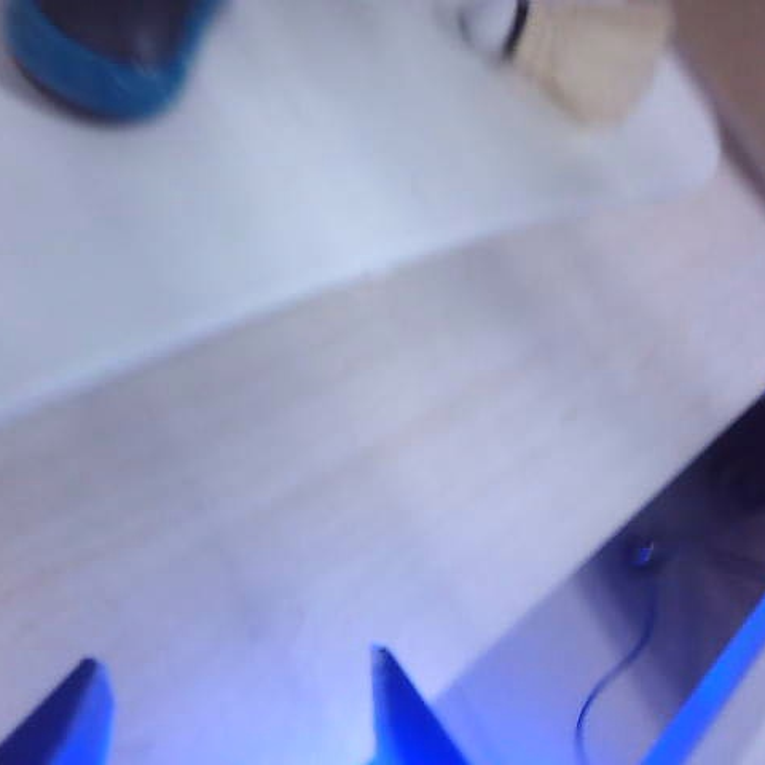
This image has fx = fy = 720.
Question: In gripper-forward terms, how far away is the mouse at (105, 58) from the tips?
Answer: 16.3 centimetres

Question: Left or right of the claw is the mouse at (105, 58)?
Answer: left

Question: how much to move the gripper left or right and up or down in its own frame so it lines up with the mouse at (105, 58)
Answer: left 5.1 centimetres, up 6.0 centimetres

